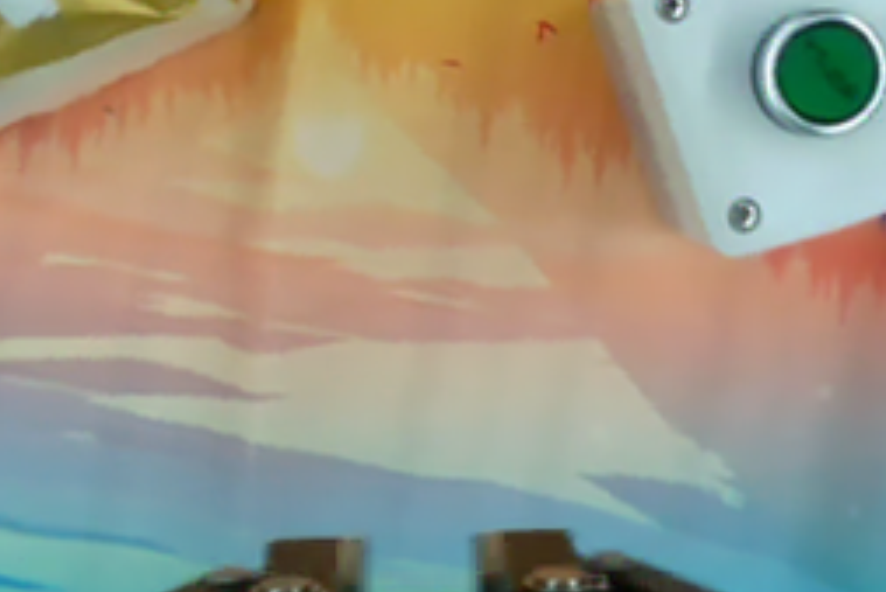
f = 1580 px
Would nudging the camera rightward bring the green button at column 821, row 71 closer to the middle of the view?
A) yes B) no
A
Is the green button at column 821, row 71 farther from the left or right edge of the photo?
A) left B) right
A
